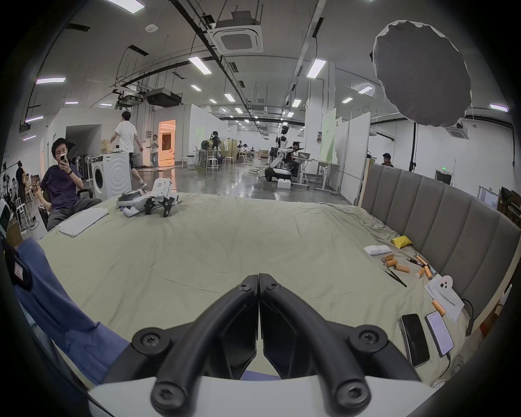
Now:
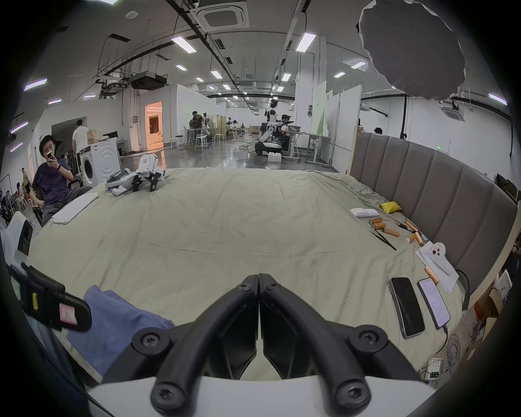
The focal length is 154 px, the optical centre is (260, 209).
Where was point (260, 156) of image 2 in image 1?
[270, 182]
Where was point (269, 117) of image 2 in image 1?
[280, 143]
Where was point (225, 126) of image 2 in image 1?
[235, 150]
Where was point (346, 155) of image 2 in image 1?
[355, 183]
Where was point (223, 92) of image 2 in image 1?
[235, 115]
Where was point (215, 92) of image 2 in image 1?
[227, 115]
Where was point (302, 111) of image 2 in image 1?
[312, 137]
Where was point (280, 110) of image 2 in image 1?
[291, 137]
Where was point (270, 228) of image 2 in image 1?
[289, 270]
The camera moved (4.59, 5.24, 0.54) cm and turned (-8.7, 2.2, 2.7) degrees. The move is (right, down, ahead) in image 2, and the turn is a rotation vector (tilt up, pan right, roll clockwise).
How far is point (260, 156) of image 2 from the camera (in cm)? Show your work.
In image 1: (270, 182)
Lens distortion: small
Without the rotation = (270, 182) rotated by (8.7, -2.2, -2.7) degrees = (262, 157)
Parallax in x = 262 − 260 = 2 px, too small to triangulate
Depth by eye ≈ 380.8 cm
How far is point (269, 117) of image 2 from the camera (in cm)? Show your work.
In image 1: (280, 143)
Lens distortion: too large to triangulate
Depth by eye ≈ 337.1 cm
